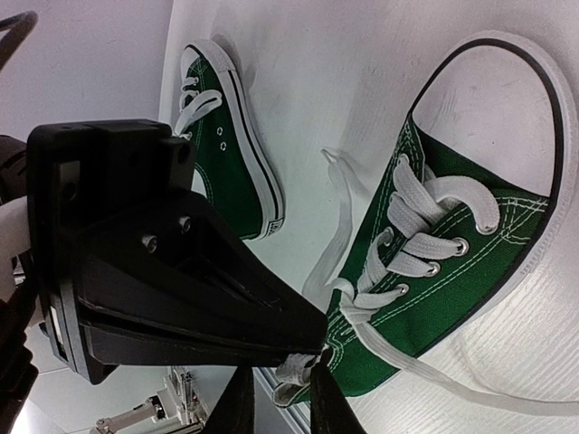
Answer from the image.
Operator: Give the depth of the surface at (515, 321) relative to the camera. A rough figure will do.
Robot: 130 millimeters
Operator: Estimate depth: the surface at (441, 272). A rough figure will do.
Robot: 128 millimeters
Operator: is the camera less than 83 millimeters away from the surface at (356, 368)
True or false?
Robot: False
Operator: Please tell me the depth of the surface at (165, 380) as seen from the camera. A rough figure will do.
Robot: 912 millimeters
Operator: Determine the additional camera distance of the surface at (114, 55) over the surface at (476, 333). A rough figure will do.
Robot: 349 millimeters
